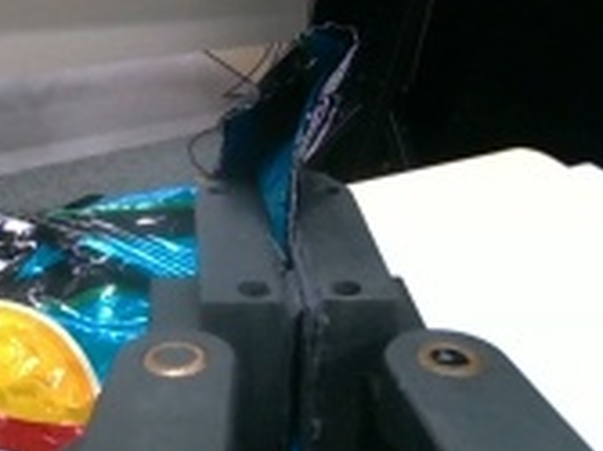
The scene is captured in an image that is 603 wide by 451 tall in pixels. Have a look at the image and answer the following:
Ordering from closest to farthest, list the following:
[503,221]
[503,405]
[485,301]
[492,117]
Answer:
[503,405] < [485,301] < [503,221] < [492,117]

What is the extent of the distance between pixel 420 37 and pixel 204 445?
1.62m

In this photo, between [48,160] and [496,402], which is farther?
[48,160]

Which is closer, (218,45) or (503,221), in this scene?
(503,221)

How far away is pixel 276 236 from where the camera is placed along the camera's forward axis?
0.10 meters

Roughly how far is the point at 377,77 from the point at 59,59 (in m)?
0.67

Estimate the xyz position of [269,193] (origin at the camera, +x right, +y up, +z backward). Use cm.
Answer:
(-0.5, 0.5, -11.4)

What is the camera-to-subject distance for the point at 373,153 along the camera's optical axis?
1734 millimetres

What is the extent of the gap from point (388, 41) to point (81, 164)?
754 mm

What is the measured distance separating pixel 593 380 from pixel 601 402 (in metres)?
0.02

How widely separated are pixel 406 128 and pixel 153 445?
1728 mm

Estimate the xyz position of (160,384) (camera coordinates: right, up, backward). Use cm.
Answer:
(-1.3, -1.4, -6.9)

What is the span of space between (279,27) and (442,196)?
153.1 centimetres

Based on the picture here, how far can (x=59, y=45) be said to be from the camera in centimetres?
158.7

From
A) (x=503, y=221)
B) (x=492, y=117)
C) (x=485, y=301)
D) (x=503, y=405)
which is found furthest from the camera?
(x=492, y=117)

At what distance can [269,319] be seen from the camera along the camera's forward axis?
0.276ft

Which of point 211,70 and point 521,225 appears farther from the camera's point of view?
point 211,70

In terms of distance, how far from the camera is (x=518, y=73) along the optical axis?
1595mm

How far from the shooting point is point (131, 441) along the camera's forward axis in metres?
0.06

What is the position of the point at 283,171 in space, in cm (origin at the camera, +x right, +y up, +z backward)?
(-0.3, 0.8, -11.3)

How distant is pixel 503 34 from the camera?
1605 mm

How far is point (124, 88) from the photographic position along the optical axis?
207.3cm

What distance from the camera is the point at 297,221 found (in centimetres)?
10.3
